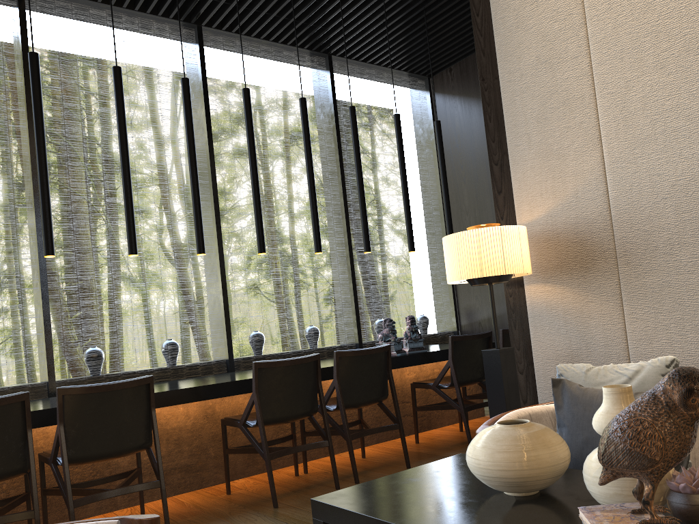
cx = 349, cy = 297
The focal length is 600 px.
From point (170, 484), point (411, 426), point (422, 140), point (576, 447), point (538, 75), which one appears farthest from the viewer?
point (422, 140)

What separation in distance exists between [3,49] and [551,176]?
14.3 ft

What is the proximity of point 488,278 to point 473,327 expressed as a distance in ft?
15.1

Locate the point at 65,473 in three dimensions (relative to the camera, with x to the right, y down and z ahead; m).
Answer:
(-1.33, 0.82, 2.83)

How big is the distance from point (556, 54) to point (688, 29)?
1.85 ft

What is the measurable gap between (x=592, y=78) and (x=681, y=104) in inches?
16.3

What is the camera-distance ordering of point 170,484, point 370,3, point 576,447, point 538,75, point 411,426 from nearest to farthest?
point 576,447, point 538,75, point 170,484, point 411,426, point 370,3

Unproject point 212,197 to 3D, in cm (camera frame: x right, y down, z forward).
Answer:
(-127, -93, 560)

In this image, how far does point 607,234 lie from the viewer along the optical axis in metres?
2.54

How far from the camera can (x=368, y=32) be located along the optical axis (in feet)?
20.2

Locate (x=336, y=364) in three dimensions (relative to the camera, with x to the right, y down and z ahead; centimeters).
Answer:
(-8, 42, 382)

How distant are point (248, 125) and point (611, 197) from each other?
2.87 m

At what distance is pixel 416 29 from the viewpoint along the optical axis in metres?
6.20

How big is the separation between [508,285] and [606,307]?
19.9 inches

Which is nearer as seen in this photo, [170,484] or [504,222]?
[504,222]

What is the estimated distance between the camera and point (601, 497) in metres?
1.20

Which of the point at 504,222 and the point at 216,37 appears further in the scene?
the point at 216,37

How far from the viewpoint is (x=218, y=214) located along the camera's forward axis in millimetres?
5608

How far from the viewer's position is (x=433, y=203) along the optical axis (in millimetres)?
7369

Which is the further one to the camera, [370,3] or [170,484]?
[370,3]

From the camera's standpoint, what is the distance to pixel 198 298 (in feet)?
62.7

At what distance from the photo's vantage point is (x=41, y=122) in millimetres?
3684

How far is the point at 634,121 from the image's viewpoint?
95.4 inches
